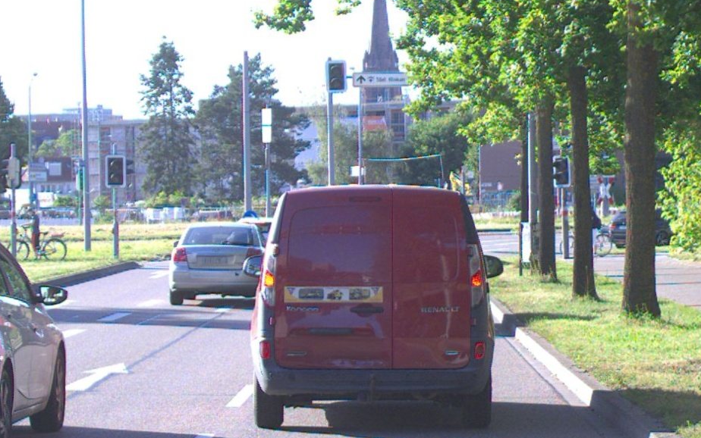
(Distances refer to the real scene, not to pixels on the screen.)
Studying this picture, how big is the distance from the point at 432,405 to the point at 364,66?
6038 cm

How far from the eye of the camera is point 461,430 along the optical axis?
62.6 feet

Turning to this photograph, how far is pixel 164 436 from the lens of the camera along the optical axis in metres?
18.4

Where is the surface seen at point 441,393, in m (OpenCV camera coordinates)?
(0.63, 1.21, 18.03)

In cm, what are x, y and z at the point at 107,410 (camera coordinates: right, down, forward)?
(-194, 152, 2077)

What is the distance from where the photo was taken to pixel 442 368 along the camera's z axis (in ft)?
59.2

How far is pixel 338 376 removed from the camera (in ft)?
59.3

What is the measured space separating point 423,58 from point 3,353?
167 ft

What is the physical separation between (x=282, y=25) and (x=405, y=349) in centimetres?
1836

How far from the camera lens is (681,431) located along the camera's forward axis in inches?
659

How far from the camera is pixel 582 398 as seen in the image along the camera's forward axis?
22.5 m

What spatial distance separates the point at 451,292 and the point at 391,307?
0.43 m

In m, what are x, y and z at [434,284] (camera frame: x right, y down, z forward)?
(0.58, 0.45, 18.03)

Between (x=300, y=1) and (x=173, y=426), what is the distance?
1746 cm

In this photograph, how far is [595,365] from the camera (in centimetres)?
2531

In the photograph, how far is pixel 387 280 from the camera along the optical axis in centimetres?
1803

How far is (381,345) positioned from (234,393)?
5.20 m

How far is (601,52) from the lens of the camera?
42.9 m
